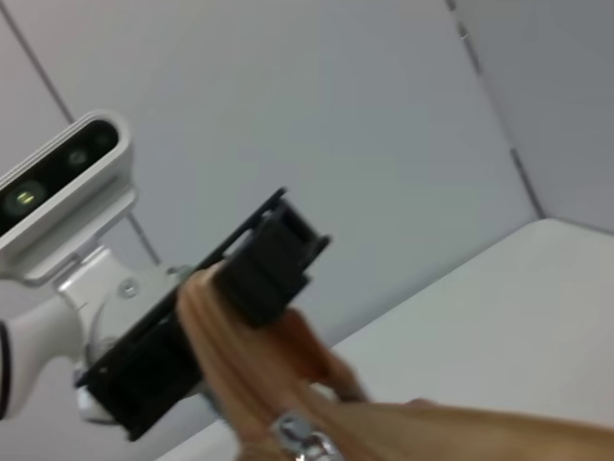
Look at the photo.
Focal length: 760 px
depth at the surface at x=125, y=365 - 24.3 cm.
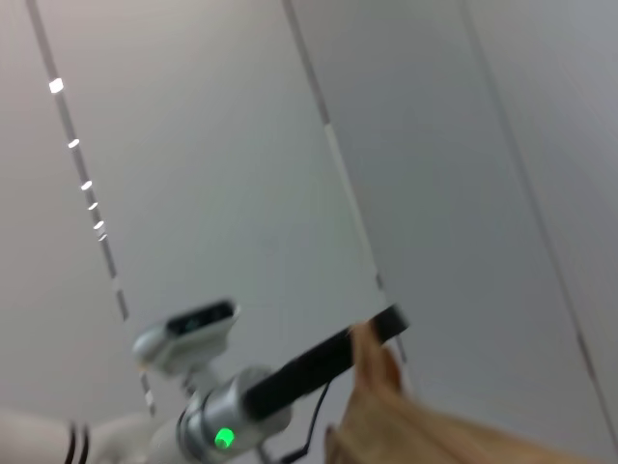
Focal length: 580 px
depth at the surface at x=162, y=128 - 91.8 cm.
